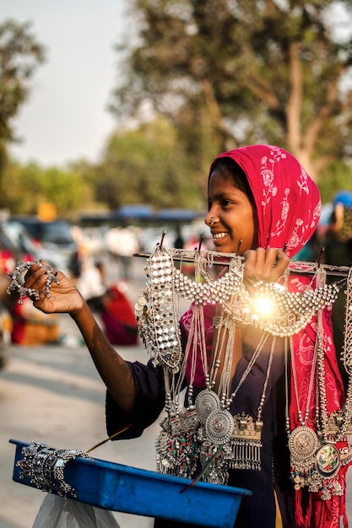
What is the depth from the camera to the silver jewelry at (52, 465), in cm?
194.7
